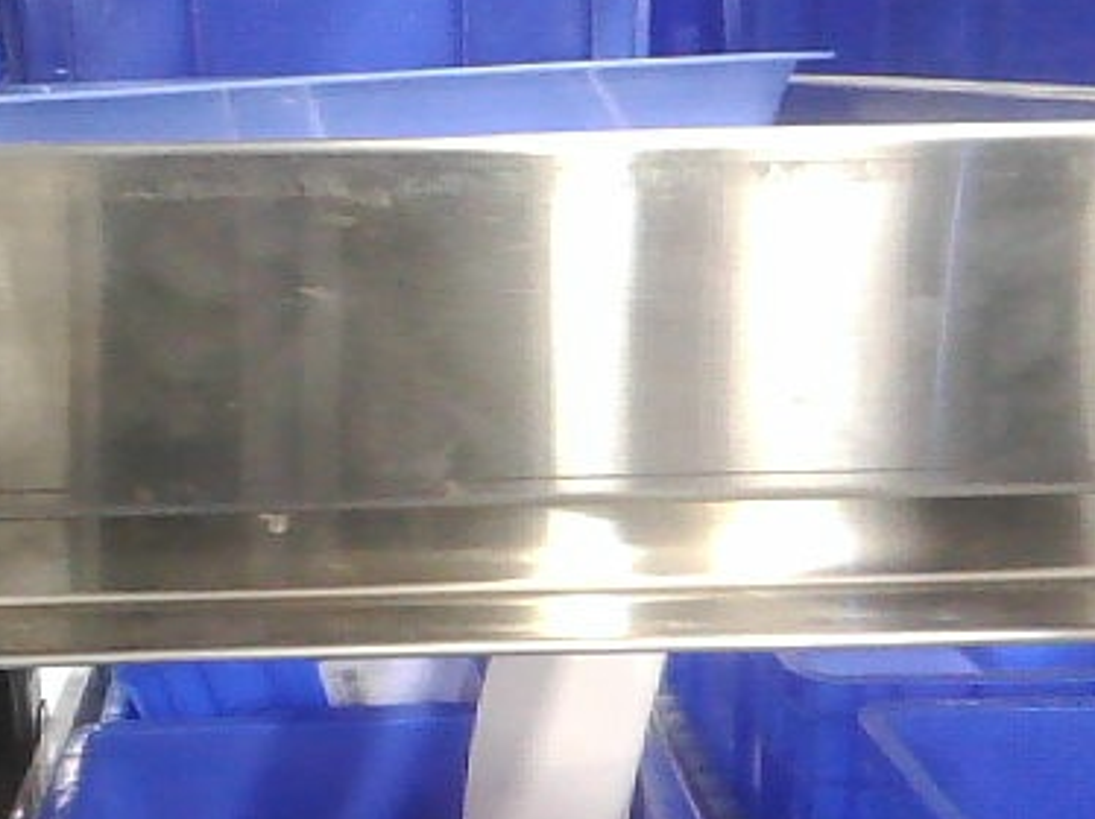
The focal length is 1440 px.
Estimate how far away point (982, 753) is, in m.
0.919
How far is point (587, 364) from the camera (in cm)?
26.6
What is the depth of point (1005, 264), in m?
0.263
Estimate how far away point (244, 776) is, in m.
0.887
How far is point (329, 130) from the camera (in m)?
0.491
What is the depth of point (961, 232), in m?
0.262
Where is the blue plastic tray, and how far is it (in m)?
(695, 86), 0.500 m
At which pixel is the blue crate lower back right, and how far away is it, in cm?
(794, 718), 99.3 cm
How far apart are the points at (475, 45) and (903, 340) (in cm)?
51.6
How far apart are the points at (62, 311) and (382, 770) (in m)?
0.670
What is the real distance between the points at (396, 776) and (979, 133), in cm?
68.6
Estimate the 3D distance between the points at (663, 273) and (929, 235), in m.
0.049
